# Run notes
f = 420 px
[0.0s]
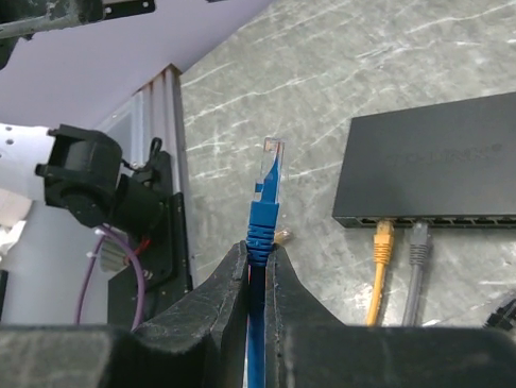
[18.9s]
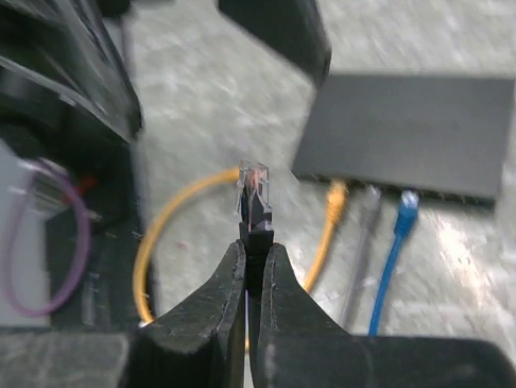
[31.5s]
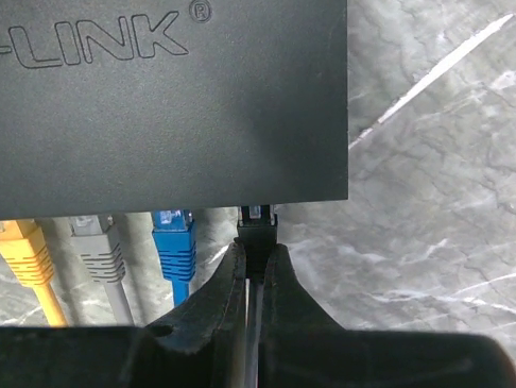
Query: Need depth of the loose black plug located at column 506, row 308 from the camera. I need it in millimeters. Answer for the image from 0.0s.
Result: 256 mm
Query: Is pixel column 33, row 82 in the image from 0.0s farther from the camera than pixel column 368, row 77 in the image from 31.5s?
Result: Yep
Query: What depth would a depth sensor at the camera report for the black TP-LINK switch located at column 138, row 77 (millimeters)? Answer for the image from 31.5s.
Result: 110 mm
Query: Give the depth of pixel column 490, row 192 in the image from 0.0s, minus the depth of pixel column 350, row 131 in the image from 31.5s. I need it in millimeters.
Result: 138 mm
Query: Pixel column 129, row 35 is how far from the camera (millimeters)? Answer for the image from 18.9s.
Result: 573 mm
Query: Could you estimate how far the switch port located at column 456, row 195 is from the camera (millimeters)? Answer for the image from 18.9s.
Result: 295 mm
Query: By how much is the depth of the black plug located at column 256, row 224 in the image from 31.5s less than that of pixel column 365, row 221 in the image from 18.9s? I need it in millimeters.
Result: 190 mm
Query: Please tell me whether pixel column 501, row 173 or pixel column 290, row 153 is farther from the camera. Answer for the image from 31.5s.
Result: Pixel column 501, row 173
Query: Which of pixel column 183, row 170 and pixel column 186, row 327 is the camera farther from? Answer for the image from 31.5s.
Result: Pixel column 183, row 170
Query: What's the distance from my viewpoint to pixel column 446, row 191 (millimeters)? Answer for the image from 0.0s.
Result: 296 mm
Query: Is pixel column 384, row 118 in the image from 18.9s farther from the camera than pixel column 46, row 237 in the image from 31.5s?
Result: Yep
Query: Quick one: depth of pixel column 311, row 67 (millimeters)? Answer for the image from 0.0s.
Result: 490 mm
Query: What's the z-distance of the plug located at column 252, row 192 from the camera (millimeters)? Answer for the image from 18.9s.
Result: 132 mm
